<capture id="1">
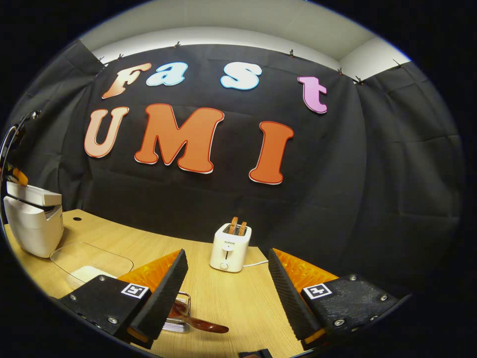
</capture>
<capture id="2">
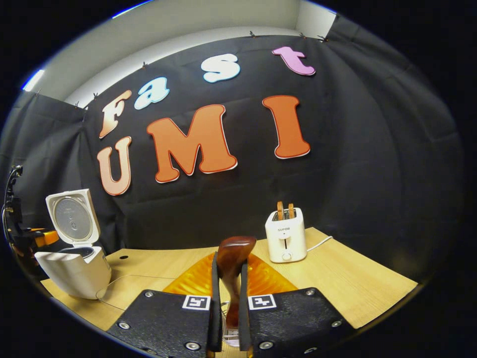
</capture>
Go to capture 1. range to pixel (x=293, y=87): 70.2 centimetres
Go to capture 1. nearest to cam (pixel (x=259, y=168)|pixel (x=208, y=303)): Pixel (x=208, y=303)
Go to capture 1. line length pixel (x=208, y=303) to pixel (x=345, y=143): 100.5 centimetres
